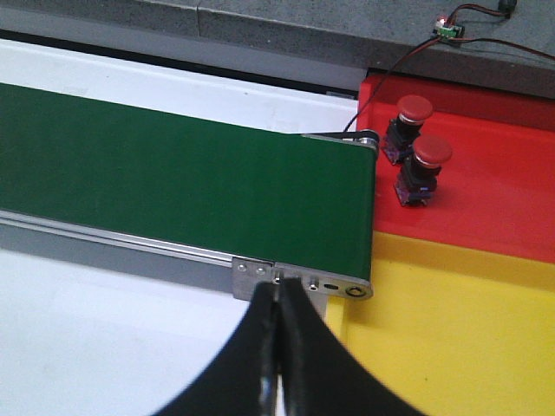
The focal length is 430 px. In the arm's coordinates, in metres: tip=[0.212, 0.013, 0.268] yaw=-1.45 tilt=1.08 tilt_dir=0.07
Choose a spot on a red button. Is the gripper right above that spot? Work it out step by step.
Red button: at (414, 107)
Spot straight below the gripper: below the image
Error right in the image ≈ 0.159 m
Error up in the image ≈ 0.320 m
Image right, in the arm's axes = (cos(yaw), sin(yaw)) = (cos(-1.45), sin(-1.45)) = (0.121, -0.993)
Image up, in the arm's axes = (-sin(yaw), cos(yaw)) = (0.993, 0.121)
Move = error right * image right + error up * image up = 0.159 * (0.121, -0.993) + 0.320 * (0.993, 0.121) = (0.337, -0.119) m
New position = tip + move = (0.212, 0.013) + (0.337, -0.119) = (0.549, -0.106) m
Length of the move = sqrt(0.337^2 + (-0.119)^2) = 0.357 m
Lined up (within 0.02 m)? 0.357 >= 0.02, so no
